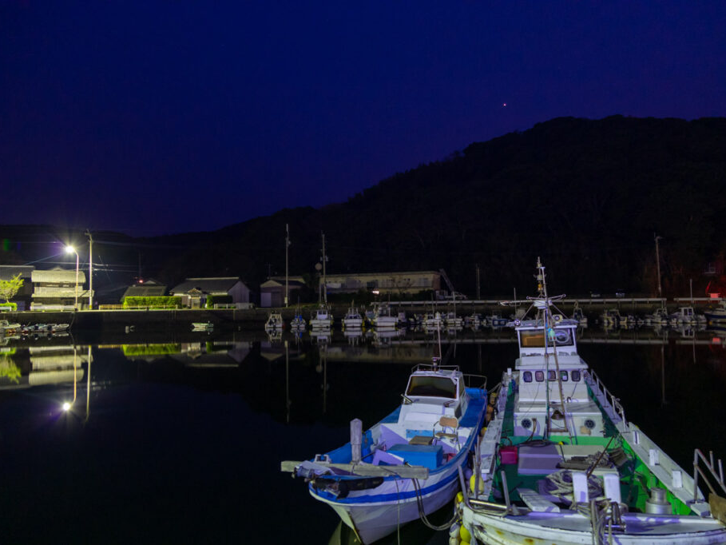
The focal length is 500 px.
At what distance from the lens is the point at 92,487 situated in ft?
39.0

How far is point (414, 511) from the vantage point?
861 cm

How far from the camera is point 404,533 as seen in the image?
8.92 m

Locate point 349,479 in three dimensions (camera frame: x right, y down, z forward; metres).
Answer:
(-0.21, 3.31, 7.97)

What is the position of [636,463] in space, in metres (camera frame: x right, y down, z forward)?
(5.48, 3.82, 9.81)

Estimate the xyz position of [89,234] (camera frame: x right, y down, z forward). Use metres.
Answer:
(-32.62, -4.50, 59.91)

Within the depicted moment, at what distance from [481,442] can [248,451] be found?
24.4ft

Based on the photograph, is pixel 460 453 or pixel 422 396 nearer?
pixel 460 453

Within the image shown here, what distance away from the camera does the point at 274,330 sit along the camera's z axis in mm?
61800

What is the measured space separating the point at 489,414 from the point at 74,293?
7231 centimetres

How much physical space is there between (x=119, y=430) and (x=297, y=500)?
9.46m

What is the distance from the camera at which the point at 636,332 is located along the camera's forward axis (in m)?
51.2

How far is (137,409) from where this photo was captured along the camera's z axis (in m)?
20.5

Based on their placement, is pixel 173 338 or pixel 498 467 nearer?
pixel 498 467

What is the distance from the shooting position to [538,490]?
7.86 metres

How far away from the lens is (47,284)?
72.2m

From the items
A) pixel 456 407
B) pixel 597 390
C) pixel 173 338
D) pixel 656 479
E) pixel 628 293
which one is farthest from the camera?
pixel 628 293

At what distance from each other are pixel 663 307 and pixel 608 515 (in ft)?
219

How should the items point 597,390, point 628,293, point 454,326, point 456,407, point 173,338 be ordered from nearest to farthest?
point 456,407, point 597,390, point 173,338, point 454,326, point 628,293

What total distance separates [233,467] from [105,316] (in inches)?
2261

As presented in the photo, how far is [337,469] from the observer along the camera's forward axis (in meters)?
8.35

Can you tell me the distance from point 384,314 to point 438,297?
15.1 metres

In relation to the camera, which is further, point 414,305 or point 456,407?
point 414,305
